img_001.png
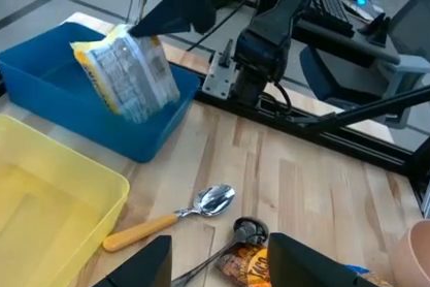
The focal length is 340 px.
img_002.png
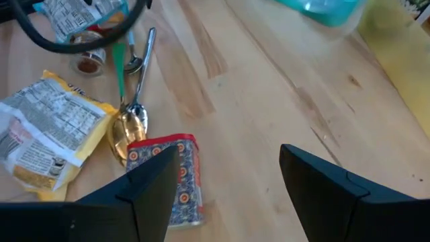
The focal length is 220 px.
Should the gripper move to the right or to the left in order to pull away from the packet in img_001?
Right.
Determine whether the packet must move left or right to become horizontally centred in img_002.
Right.
